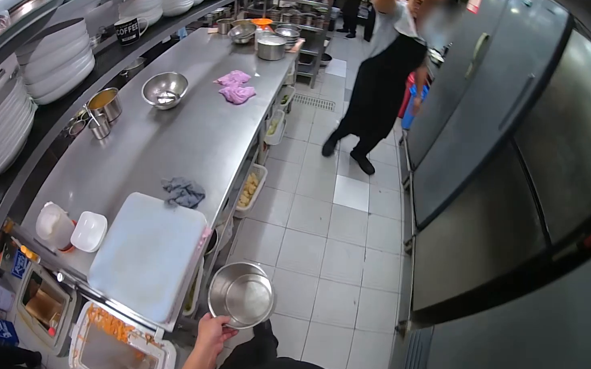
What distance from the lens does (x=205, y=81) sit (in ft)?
4.450

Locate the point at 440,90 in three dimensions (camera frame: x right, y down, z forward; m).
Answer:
(1.229, -0.813, 1.722)

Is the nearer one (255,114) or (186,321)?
(186,321)

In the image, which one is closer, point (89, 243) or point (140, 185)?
point (89, 243)

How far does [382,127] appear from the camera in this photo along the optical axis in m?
1.967

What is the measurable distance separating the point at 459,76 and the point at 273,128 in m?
1.566

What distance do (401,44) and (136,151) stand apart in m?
1.605

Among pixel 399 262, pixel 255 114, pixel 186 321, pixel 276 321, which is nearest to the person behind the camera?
pixel 186 321

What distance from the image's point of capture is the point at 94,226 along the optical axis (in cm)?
66.2

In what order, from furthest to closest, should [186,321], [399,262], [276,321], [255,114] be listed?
[399,262]
[276,321]
[255,114]
[186,321]

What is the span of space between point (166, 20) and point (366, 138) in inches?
70.21

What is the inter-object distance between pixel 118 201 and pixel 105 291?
1.254ft

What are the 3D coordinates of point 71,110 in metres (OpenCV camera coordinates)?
(-0.561, -0.209, 0.412)

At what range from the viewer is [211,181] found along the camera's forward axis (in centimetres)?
91.6

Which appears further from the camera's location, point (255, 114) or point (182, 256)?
point (255, 114)

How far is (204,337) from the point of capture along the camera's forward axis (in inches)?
17.34

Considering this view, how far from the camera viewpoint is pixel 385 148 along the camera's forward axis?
2558mm

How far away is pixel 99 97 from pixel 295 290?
1.801 metres

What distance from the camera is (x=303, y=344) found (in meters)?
1.344

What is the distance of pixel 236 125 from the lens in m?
1.141

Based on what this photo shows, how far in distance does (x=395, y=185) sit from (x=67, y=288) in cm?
256.7

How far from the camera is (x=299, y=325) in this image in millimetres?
1397

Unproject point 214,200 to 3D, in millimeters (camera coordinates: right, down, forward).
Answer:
(-295, 55, 865)
